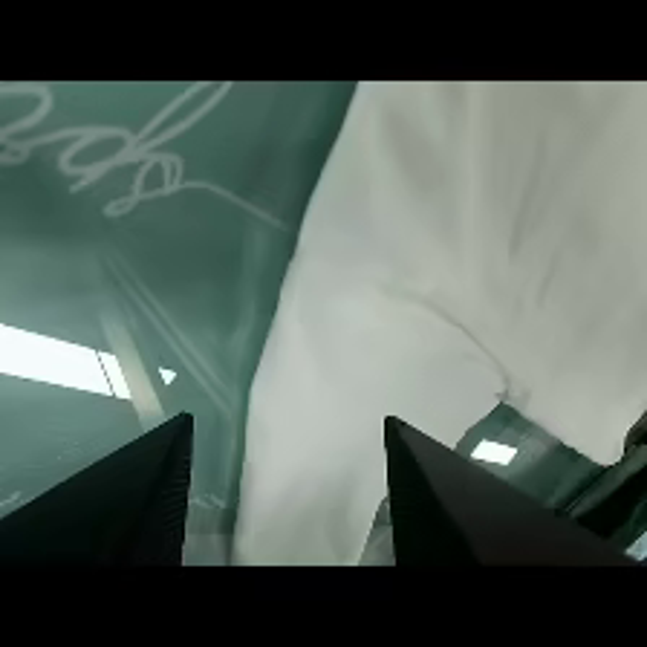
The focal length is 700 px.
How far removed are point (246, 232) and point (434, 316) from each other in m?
0.118

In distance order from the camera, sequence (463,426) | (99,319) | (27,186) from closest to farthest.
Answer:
(27,186)
(99,319)
(463,426)

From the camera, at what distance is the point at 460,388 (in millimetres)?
362

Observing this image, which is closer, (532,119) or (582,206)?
(532,119)

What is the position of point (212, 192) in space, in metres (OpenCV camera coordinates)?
(-0.023, -0.038, 0.183)

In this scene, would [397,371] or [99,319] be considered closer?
[99,319]

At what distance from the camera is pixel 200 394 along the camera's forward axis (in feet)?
0.762

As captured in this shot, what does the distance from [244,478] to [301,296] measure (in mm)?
90

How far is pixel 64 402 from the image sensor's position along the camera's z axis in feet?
0.640

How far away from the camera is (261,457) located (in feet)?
0.897

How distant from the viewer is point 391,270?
0.254 m

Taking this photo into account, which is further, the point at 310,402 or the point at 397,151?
the point at 310,402

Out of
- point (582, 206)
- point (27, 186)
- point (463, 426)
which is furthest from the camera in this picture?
point (463, 426)

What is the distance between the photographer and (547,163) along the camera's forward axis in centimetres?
28.1

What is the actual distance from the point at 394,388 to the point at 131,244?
171mm

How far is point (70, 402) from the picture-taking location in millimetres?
197

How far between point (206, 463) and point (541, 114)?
180 millimetres

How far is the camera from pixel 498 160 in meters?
0.259

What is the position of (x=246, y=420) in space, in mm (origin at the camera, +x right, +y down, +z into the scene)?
(-20, 32, 258)

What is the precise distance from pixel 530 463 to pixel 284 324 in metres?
0.380

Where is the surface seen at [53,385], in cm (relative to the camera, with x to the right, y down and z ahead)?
(-6.7, 1.4, 18.9)

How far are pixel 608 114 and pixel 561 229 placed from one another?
0.058 m

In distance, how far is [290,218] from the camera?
20.7 centimetres
